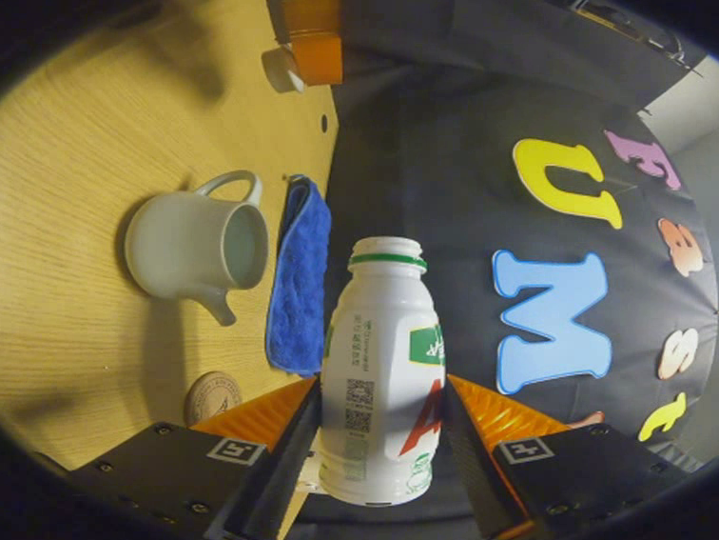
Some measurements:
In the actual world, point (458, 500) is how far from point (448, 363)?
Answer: 331 mm
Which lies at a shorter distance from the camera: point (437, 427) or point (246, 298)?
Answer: Point (437, 427)
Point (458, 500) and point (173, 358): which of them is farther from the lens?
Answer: Point (458, 500)
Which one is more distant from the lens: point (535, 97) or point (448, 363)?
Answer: Point (535, 97)
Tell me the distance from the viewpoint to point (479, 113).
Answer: 746 mm
